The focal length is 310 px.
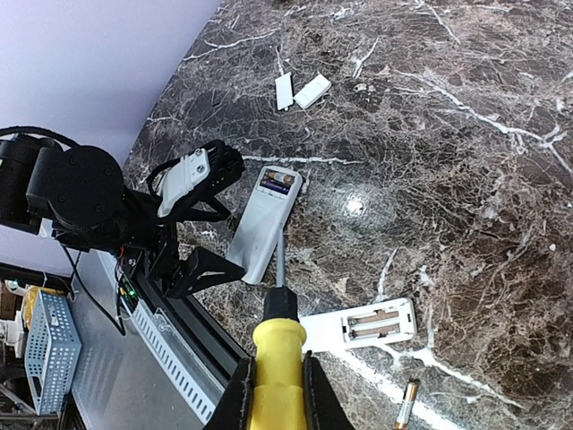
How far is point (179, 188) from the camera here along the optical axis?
0.877 feet

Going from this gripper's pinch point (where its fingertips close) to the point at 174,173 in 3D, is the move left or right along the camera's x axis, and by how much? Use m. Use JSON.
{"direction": "left", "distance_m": 0.100}

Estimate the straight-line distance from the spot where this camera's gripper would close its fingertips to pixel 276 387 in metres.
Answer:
0.021

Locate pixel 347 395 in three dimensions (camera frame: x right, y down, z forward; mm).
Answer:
(64, 166, 246)

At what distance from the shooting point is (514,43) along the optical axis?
228 millimetres

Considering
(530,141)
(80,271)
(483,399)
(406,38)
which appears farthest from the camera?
(80,271)

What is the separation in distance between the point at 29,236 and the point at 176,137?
0.464 metres

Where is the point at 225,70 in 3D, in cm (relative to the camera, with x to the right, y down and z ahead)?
(-9.6, -26.1, 50.5)

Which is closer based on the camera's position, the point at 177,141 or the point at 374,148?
the point at 374,148

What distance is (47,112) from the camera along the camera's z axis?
50.9cm

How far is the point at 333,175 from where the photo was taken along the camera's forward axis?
0.322 meters

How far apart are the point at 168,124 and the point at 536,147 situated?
0.590m

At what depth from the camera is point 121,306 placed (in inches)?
19.46

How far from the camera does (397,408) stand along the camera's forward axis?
8.54 inches

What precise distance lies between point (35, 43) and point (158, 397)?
707 mm

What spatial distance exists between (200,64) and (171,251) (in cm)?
45.6

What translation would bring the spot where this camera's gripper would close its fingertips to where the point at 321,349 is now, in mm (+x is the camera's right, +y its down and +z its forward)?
(38, 67, 160)

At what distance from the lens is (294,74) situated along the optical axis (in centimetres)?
39.8

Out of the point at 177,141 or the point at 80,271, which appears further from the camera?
the point at 80,271

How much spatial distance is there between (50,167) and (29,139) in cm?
8.9

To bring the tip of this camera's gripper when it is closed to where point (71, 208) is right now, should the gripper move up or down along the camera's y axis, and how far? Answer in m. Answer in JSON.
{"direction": "up", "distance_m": 0.057}

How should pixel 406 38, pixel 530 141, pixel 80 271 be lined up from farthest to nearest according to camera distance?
1. pixel 80 271
2. pixel 406 38
3. pixel 530 141

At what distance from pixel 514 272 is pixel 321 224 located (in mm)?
192

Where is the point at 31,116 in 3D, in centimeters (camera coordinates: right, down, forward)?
(-52.8, -21.1, 48.7)

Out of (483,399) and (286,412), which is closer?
(286,412)

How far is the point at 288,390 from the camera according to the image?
7.2 centimetres

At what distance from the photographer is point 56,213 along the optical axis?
0.550ft
